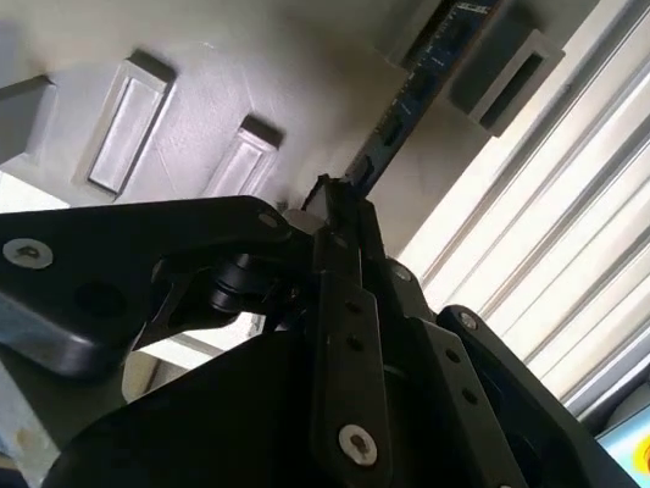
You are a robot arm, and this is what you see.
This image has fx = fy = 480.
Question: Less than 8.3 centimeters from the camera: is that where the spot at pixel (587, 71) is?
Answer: No

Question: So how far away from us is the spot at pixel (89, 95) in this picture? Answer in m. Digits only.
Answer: 0.184

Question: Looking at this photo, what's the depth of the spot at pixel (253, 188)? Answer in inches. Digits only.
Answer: 7.9

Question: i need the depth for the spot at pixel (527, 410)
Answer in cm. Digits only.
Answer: 9.6

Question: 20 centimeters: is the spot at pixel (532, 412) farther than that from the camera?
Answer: No

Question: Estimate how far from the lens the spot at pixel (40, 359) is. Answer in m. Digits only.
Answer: 0.066

